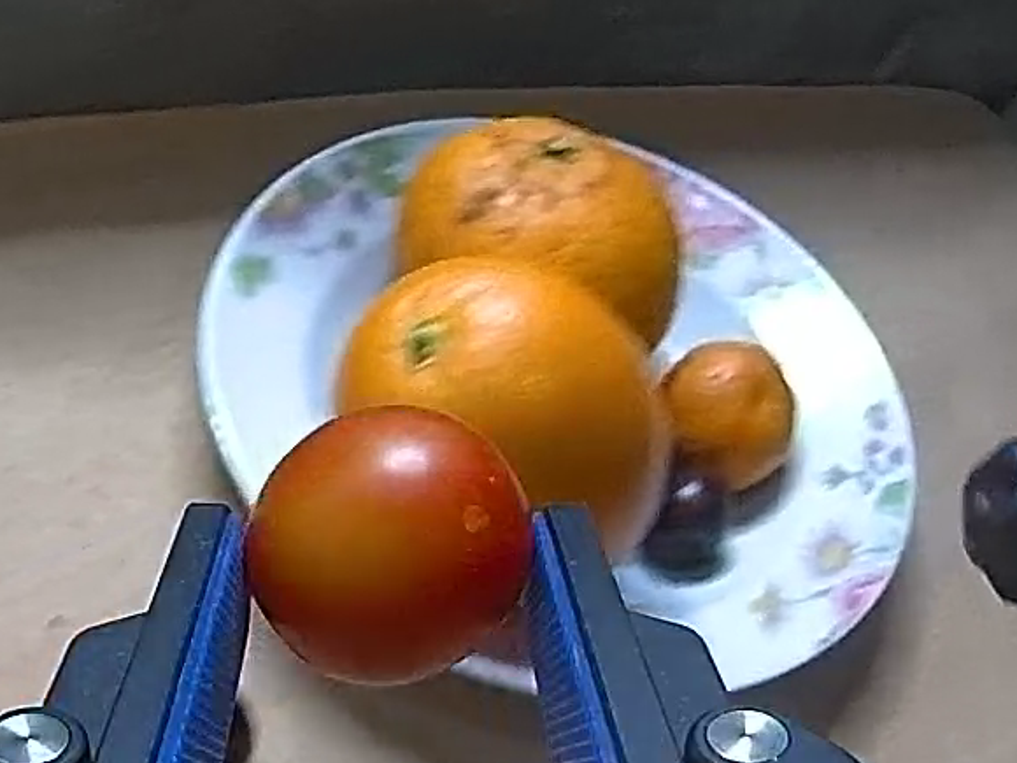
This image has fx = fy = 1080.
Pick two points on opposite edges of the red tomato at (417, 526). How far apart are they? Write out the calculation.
True span ≈ 3.2 cm
Endpoints: (269, 620), (511, 468)
Span in the image = √((511 - 269)² + (620 - 468)²) = 286 px
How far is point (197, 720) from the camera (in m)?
0.087
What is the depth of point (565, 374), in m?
0.183
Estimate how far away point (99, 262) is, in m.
0.278
